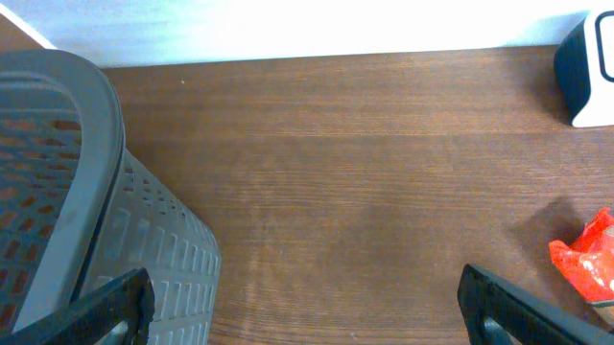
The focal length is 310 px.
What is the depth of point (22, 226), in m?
0.354
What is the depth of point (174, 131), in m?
0.488
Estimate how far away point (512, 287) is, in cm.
7.8
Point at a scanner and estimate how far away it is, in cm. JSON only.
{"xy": [590, 67], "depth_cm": 36.8}
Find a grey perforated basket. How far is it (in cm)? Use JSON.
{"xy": [87, 193], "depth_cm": 14.2}
